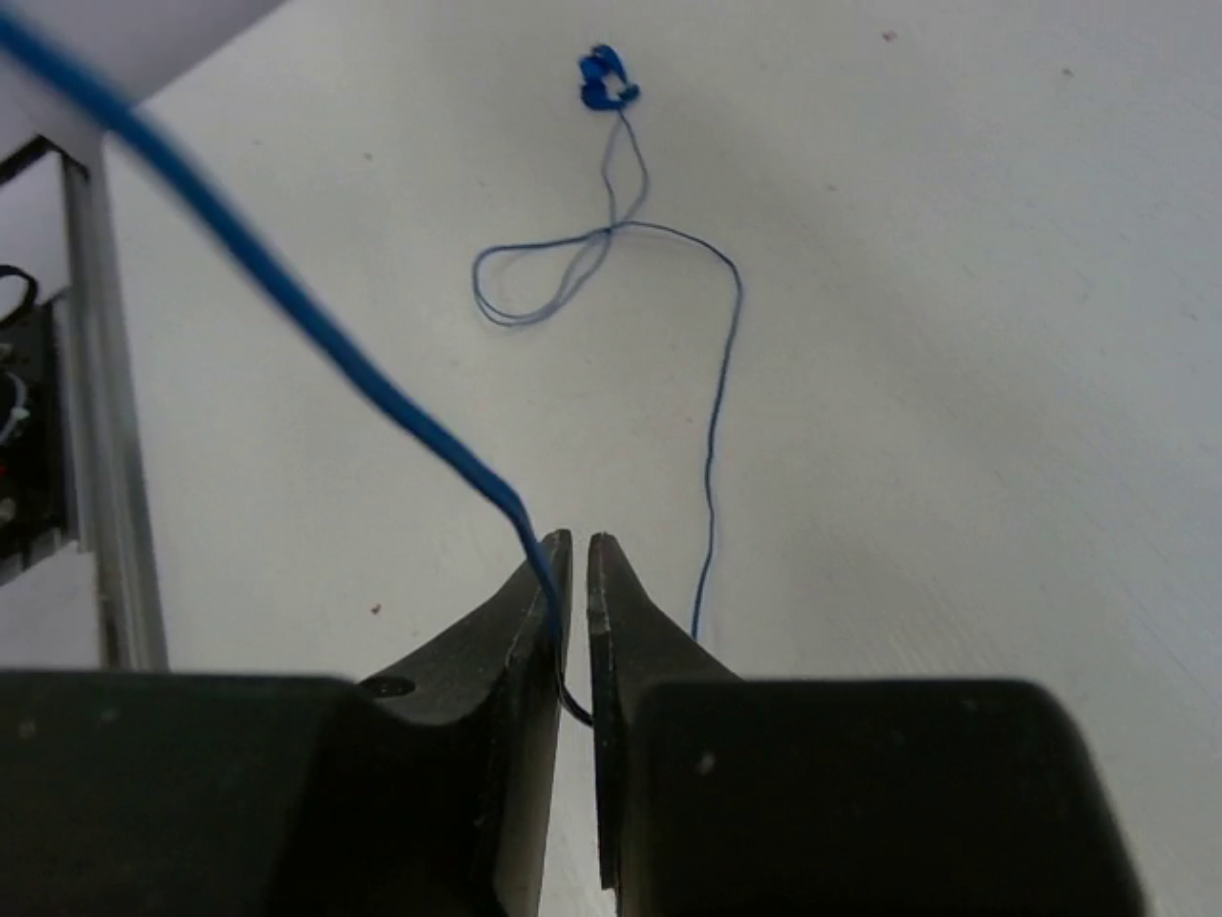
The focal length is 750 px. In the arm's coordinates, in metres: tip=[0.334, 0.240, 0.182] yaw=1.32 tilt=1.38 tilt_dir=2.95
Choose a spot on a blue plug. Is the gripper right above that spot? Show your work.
Blue plug: at (608, 79)
Going straight down, the gripper lands at: (724, 700)
Gap right in the picture: about -0.045 m
Gap up in the picture: about 0.363 m
Picture right, in the arm's axes = (cos(yaw), sin(yaw)) = (cos(1.32), sin(1.32)) = (0.248, 0.969)
Picture up, in the arm's axes = (-sin(yaw), cos(yaw)) = (-0.969, 0.248)
Move = gap right * picture right + gap up * picture up = -0.045 * (0.248, 0.969) + 0.363 * (-0.969, 0.248) = (-0.363, 0.046) m
Target = tip + move = (0.334, 0.240) + (-0.363, 0.046) = (-0.029, 0.286) m
Length of the move = sqrt((-0.363)^2 + 0.046^2) = 0.366 m
Lined up (within 0.02 m)? 0.366 >= 0.02, so no
